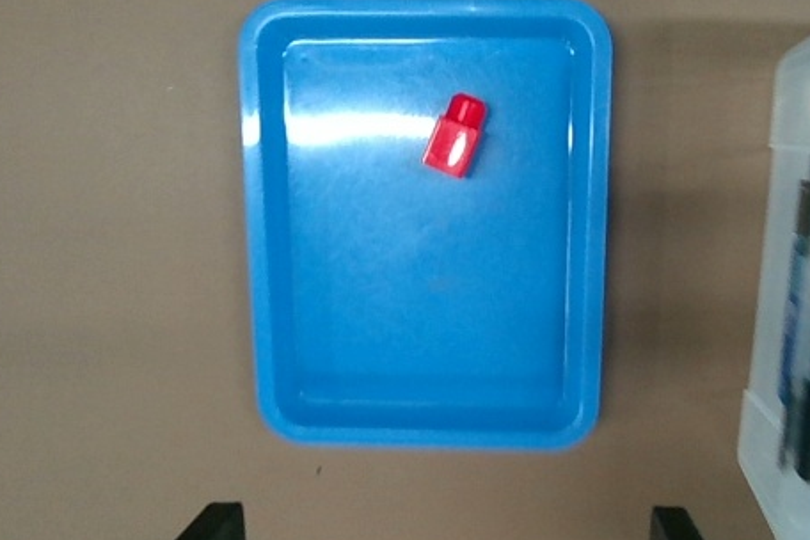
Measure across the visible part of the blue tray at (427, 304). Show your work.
True size ≈ 26.4 cm
Opposite edges: (247, 222), (604, 222)
Size in pixels = 604 - 247 = 357 px
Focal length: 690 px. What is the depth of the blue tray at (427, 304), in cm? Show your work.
Depth = focal length × true size / size in pixels = 690 × 26.4 / 357 = 51.0 cm
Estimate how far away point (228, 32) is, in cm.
51.2
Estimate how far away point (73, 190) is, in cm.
53.7
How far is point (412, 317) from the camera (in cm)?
54.6
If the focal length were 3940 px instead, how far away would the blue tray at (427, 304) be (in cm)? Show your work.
Depth = focal length × true size / size in pixels = 3940 × 26.4 / 357 = 291.4 cm
